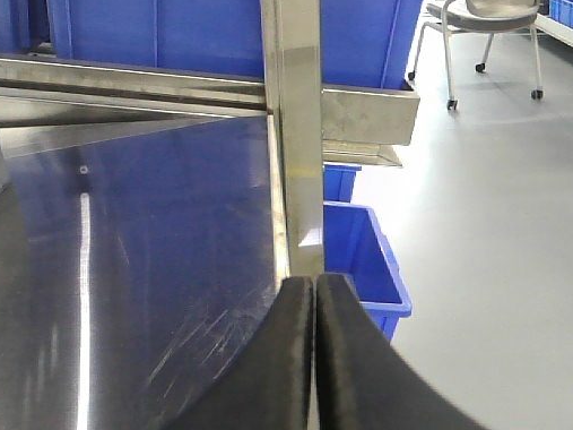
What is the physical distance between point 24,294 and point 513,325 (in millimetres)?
1358

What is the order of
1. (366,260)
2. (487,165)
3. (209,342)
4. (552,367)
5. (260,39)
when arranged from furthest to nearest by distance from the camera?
(487,165), (552,367), (366,260), (260,39), (209,342)

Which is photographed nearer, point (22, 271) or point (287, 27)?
point (22, 271)

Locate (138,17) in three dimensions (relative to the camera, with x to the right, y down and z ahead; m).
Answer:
(-0.180, -0.240, 0.677)

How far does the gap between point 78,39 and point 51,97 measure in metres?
0.099

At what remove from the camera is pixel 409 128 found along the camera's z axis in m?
0.715

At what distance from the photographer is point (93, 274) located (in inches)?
15.31

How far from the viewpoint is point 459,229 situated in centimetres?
185.6

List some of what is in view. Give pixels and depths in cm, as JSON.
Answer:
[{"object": "small blue bin", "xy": [362, 264], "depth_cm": 123.1}, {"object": "office chair", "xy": [492, 2], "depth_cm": 261.3}]

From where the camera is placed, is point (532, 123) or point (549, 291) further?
point (532, 123)

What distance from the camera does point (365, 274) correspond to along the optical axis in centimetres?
119.5

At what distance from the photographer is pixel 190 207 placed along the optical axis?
1.526 ft

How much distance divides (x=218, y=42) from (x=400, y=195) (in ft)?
4.812

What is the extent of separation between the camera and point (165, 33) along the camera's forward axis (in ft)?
2.257

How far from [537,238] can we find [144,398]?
5.717ft

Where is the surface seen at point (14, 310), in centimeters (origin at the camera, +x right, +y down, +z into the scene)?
(-16.6, 5.8, 35.8)

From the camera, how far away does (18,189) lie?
49.3 cm

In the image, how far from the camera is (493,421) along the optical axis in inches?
48.38
